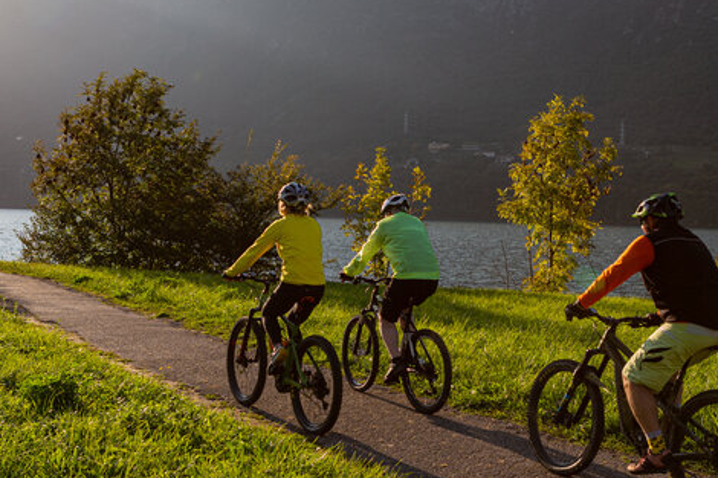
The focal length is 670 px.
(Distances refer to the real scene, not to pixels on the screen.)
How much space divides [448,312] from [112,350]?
6626 mm

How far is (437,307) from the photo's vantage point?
14.8 m

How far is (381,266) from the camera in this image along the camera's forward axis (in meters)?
25.4

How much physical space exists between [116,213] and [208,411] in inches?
936

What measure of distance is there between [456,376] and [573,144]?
22.6 metres

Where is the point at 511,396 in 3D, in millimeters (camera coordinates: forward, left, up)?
(7802, -1753, -1793)

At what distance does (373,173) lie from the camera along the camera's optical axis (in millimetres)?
29021

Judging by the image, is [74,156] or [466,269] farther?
[466,269]

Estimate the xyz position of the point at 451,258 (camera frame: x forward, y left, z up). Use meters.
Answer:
(69.16, -9.61, -1.97)

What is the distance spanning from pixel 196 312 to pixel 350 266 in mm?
7016

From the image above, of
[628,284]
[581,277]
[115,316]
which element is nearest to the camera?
[115,316]

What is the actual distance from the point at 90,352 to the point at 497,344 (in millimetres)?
5842

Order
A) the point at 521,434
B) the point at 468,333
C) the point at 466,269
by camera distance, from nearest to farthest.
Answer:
the point at 521,434
the point at 468,333
the point at 466,269

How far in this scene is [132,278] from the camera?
1905 centimetres

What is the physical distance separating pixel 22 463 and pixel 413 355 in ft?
12.9

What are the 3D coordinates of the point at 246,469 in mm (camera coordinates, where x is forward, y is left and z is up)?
(5002, 804, -1648)

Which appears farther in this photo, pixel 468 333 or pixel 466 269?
pixel 466 269

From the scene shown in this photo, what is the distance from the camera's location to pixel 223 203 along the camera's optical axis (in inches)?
1166

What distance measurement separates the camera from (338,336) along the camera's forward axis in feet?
35.6

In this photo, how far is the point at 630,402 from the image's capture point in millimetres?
5166

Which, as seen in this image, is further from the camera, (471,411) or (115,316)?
(115,316)

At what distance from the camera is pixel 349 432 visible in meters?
6.77

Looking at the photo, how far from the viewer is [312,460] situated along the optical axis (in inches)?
209
